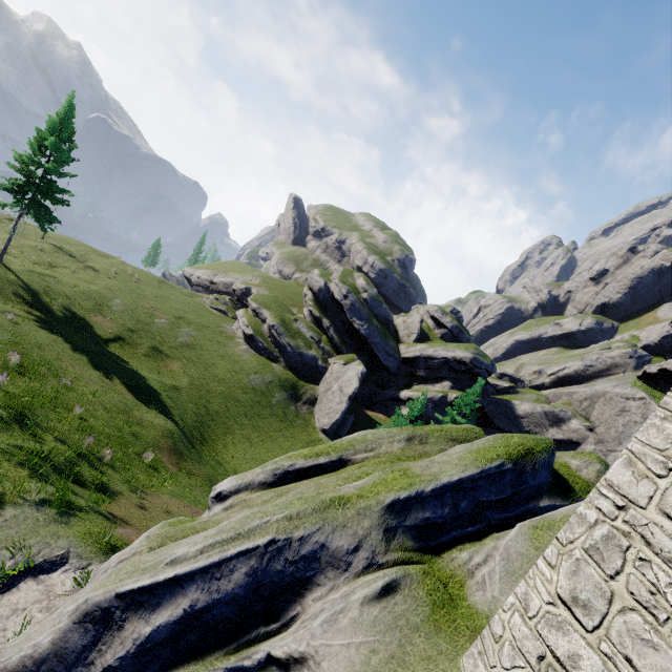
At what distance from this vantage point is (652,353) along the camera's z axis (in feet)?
178

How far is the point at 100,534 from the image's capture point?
33.2 ft

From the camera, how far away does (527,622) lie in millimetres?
3900

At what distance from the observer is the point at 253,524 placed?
19.4 feet

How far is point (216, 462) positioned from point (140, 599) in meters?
22.2

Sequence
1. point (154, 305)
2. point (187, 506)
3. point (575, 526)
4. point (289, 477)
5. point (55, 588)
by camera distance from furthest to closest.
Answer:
point (154, 305) → point (187, 506) → point (55, 588) → point (289, 477) → point (575, 526)

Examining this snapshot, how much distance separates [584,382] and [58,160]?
224 ft

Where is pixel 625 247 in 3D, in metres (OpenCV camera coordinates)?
(64.25, -19.71, 74.62)

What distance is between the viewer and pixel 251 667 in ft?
17.2

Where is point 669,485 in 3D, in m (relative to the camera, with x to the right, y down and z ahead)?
(3.32, 1.49, 3.35)

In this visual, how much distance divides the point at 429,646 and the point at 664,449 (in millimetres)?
3975

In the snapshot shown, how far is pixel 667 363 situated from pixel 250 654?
49.4m

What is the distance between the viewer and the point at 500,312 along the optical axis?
254ft

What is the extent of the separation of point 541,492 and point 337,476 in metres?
4.20

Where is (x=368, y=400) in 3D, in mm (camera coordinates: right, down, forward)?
(4480, 9033, 47000)

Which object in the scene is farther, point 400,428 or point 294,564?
point 400,428

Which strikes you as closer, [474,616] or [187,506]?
[474,616]

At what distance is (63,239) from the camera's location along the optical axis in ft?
154

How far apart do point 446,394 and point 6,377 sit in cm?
3937

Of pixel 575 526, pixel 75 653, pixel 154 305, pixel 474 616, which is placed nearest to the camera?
pixel 575 526

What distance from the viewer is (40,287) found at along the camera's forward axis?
97.6ft

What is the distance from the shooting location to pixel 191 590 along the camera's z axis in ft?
18.2

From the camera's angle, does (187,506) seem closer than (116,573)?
No
